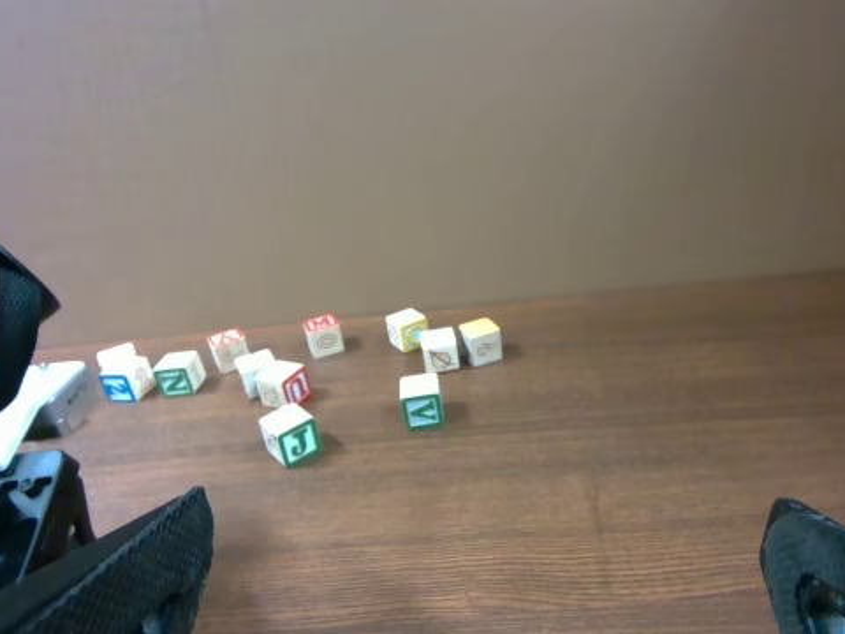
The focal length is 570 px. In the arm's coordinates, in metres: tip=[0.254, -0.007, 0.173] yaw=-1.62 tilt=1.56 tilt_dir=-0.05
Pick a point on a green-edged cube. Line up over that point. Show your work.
Green-edged cube: pixel (291, 434)
Where the gripper would land: below the picture
Offset right in the picture ≈ -0.157 m
Offset up in the picture ≈ 0.260 m
Picture right, in the arm's axes = (cos(yaw), sin(yaw)) = (cos(-1.62), sin(-1.62)) = (-0.049, -0.999)
Picture up, in the arm's axes = (-sin(yaw), cos(yaw)) = (0.999, -0.049)
Move = offset right × picture right + offset up × picture up = -0.157 × (-0.049, -0.999) + 0.260 × (0.999, -0.049) = (0.267, 0.144) m
Goal = tip + move = (0.254, -0.007) + (0.267, 0.144) = (0.521, 0.137) m
Length of the move = √(0.267² + 0.144²) = 0.303 m
Lined up already (within 0.02 m)? 0.303 ≥ 0.02, so no
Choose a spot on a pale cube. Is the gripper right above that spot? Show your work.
Pale cube: pixel (479, 331)
Where the gripper would land: below the picture
Offset right in the picture ≈ -0.024 m
Offset up in the picture ≈ 0.387 m
Picture right, in the arm's axes = (cos(yaw), sin(yaw)) = (cos(-1.62), sin(-1.62)) = (-0.049, -0.999)
Picture up, in the arm's axes = (-sin(yaw), cos(yaw)) = (0.999, -0.049)
Move = offset right × picture right + offset up × picture up = -0.024 × (-0.049, -0.999) + 0.387 × (0.999, -0.049) = (0.388, 0.005) m
Goal = tip + move = (0.254, -0.007) + (0.388, 0.005) = (0.642, -0.002) m
Length of the move = √(0.388² + 0.005²) = 0.388 m
Lined up (within 0.02 m)? 0.388 ≥ 0.02, so no
